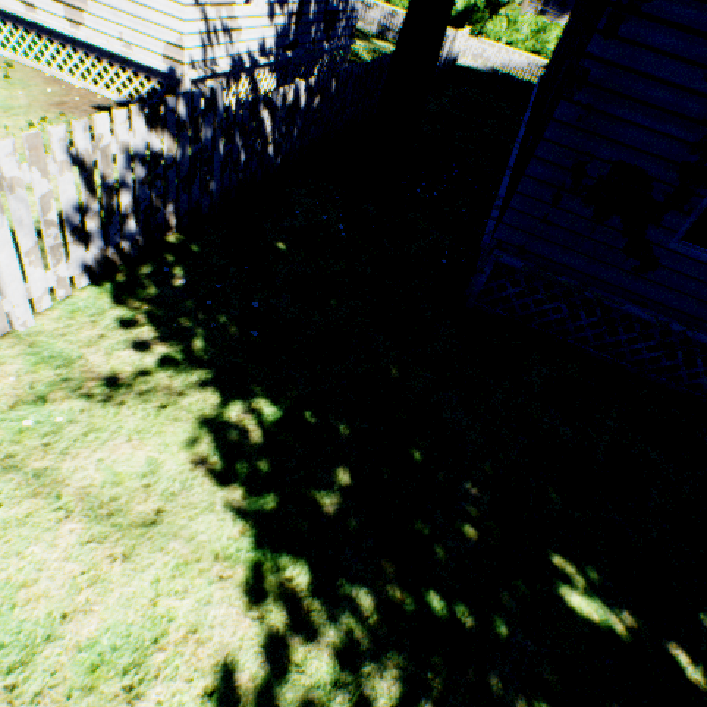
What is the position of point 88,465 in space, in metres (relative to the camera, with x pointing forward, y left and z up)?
(4.12, 2.39, -1.02)

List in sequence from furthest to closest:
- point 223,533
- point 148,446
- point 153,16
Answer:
point 153,16, point 148,446, point 223,533

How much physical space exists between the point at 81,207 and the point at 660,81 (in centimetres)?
780

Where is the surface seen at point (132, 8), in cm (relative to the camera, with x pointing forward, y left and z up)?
(918, 426, 660)

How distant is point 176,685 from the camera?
3110 mm

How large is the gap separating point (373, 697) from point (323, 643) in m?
0.51

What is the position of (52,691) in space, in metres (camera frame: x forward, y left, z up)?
(2.92, 1.97, -2.20)

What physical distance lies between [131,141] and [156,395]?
3066mm

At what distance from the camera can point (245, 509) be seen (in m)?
4.19

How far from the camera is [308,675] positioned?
11.0ft

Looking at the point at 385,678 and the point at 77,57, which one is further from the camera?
the point at 77,57

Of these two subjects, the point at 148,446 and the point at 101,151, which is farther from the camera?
the point at 101,151

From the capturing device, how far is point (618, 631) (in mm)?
4234

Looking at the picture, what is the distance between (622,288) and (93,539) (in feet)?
23.4

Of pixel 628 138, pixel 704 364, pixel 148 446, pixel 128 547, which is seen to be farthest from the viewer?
pixel 704 364

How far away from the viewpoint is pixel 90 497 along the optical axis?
391 centimetres

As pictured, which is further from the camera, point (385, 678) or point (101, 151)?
point (101, 151)

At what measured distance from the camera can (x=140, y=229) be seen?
633 cm

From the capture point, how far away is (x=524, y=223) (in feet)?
22.3

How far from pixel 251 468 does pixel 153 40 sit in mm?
9238

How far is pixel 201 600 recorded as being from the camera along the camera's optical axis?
3542 millimetres

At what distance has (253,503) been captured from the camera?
13.9ft

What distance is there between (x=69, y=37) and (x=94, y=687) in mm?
12059
